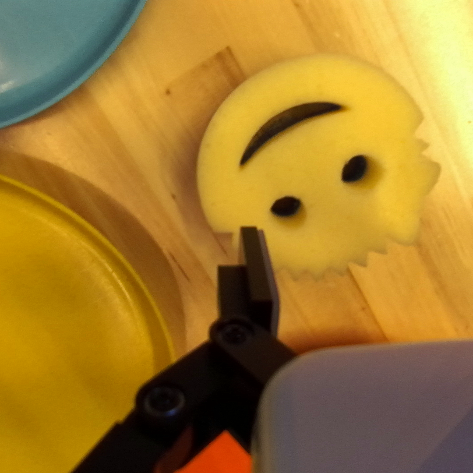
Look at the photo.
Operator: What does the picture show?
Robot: A black gripper is next to a yellow smiley-face sponge on a wooden surface, with a yellow dish and a blue dish to the left.
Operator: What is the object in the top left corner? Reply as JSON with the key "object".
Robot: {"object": "blue plate or dish"}
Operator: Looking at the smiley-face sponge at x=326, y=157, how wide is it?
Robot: approximately 9.7 cm
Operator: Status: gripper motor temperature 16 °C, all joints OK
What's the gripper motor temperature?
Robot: 16 °C
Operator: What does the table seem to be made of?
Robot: Light-coloured wood
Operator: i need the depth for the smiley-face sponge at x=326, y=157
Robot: approximately 20.3 cm
